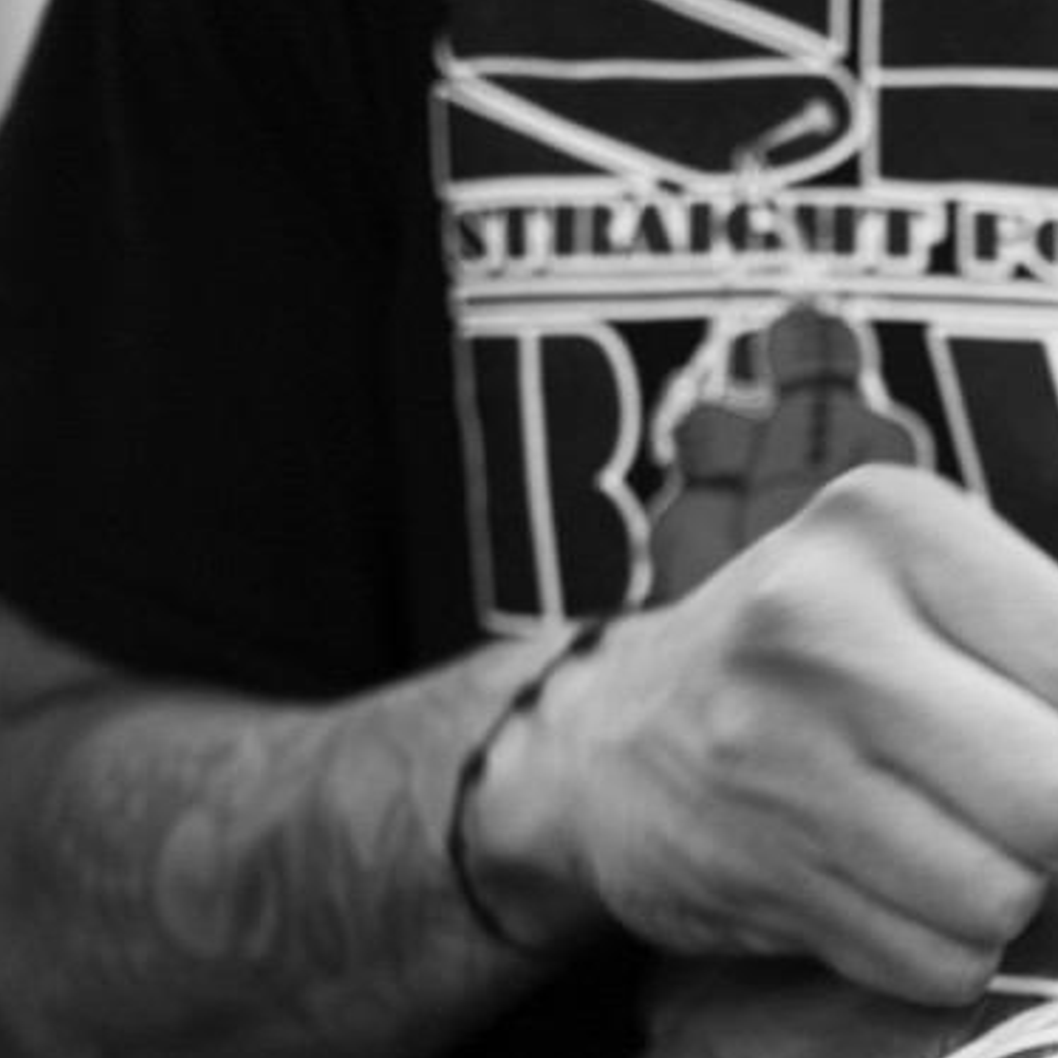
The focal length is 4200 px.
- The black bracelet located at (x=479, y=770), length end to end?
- About 7.5 centimetres.
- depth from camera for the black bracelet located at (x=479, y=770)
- About 99.8 centimetres.
